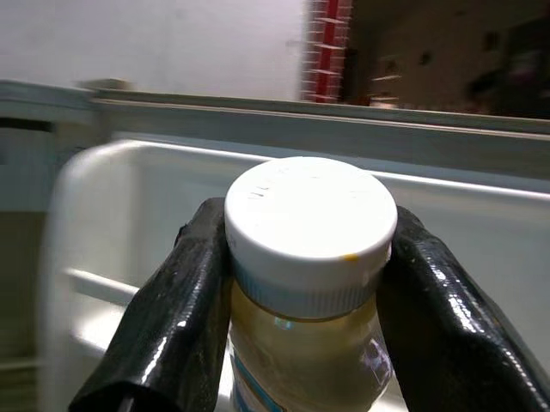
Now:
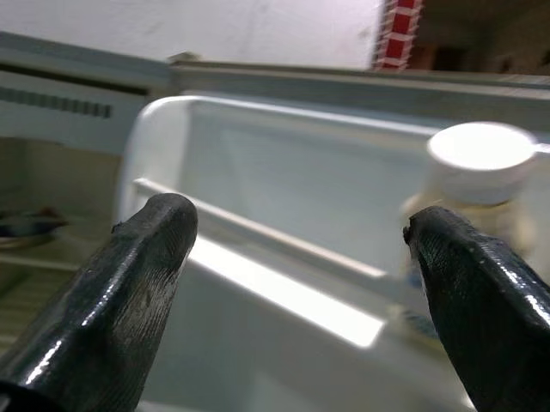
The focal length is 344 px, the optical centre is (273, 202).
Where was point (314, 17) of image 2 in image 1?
[237, 25]
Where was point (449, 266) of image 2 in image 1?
on the gripper
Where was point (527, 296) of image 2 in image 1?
on the gripper
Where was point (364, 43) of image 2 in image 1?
[292, 53]
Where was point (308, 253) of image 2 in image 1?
hidden
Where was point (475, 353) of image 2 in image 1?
on the gripper
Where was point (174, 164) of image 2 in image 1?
[119, 238]
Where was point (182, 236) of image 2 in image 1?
on the gripper
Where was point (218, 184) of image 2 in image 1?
hidden
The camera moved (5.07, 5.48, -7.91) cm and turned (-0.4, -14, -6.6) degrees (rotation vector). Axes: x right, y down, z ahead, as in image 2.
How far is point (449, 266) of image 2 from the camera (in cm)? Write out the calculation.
Same point in image 1: it moves with the camera, so can't triangulate
Depth ≈ 7.9 cm
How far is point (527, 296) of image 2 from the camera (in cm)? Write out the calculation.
Same point in image 1: it moves with the camera, so can't triangulate
Depth ≈ 6.0 cm
